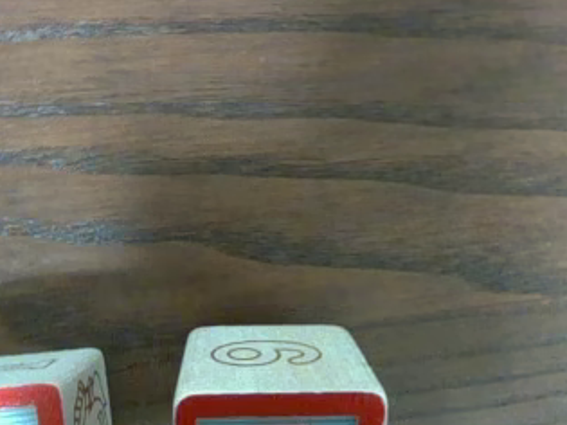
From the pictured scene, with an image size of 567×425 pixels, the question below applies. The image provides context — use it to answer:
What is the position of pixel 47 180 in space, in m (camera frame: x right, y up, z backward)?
(-0.046, 0.006, -0.113)

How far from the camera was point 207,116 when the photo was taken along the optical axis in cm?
11.7

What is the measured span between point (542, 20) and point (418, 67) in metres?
0.029

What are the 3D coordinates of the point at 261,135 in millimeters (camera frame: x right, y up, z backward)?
(-4, 15, -118)

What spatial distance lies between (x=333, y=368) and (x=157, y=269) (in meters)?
0.044

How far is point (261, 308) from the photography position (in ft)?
0.380

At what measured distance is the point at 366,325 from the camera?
11.8 cm

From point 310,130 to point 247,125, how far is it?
0.013 metres

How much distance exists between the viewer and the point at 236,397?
0.078 metres

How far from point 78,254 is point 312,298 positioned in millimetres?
47

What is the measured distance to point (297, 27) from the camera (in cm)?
12.0

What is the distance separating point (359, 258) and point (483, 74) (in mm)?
46

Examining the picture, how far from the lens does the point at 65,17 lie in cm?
11.5

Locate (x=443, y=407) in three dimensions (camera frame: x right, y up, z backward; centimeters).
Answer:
(3.3, -4.0, -11.8)

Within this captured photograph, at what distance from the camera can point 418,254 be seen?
0.120 metres

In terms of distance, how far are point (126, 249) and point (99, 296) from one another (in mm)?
11

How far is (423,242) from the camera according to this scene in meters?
0.120

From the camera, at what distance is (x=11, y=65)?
11.4cm
